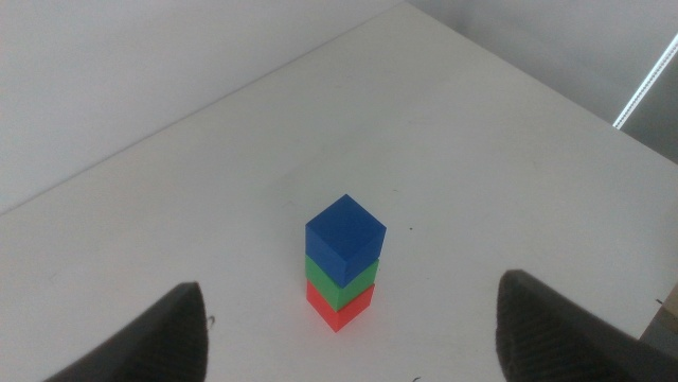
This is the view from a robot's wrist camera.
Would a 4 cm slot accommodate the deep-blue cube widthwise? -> No
